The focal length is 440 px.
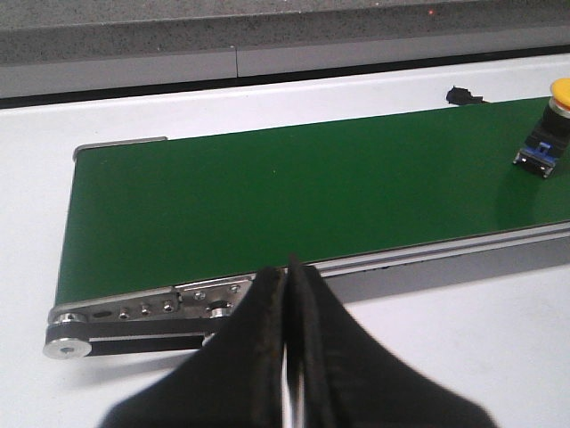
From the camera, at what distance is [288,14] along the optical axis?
501mm

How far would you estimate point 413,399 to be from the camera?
6.1cm

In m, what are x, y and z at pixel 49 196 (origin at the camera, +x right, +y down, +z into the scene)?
(-0.231, 0.002, 0.431)

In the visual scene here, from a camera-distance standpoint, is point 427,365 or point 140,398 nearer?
point 140,398

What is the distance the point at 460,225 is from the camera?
0.33 meters

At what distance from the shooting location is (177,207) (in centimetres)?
34.1

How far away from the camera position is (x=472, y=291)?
374mm

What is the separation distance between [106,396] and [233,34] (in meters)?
0.39

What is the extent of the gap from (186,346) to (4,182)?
0.28 metres

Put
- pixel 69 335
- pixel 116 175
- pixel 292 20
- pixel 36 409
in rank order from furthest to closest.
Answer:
1. pixel 292 20
2. pixel 116 175
3. pixel 36 409
4. pixel 69 335

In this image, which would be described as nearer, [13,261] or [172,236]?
[172,236]

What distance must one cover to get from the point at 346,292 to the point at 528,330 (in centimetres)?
14.6

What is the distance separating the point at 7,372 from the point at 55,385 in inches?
1.53

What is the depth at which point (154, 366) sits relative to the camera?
0.33 metres

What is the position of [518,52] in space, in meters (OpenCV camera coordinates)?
(0.331, -0.202, 0.626)

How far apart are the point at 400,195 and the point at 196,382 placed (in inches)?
12.15

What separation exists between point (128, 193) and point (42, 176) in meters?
0.16

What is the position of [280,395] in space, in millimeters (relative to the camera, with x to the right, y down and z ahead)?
(-1, 34, 75)

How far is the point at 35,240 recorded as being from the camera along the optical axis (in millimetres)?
397

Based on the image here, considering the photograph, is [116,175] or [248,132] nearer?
[116,175]

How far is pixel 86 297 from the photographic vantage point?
0.29 metres

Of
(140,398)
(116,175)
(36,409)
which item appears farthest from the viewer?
(116,175)

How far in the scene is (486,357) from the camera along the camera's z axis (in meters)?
0.34
